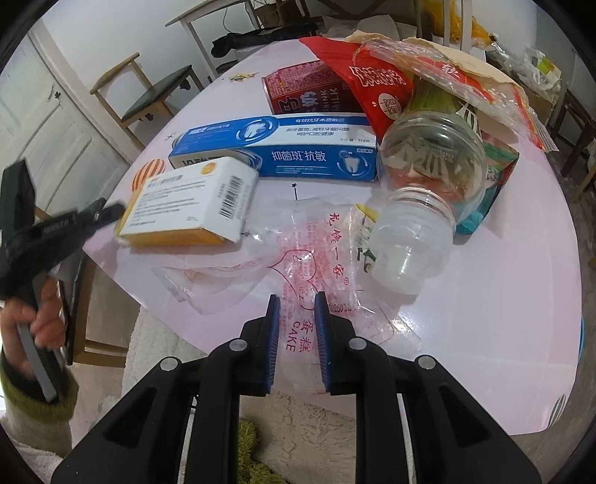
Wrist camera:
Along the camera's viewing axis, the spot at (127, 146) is 111.6 cm out.
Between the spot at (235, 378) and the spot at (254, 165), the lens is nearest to the spot at (235, 378).
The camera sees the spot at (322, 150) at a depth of 15.1 cm.
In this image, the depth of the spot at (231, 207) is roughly 16.5 cm.
